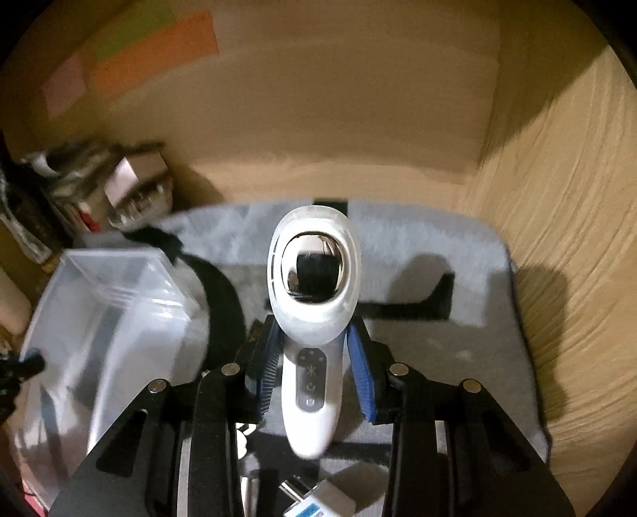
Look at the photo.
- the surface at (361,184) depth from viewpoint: 31.5 cm
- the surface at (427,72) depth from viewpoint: 18.7 cm
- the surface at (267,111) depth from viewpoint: 24.7 cm
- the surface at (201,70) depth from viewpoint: 20.1 cm
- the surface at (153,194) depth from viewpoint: 26.9 cm
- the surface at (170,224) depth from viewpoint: 27.9 cm
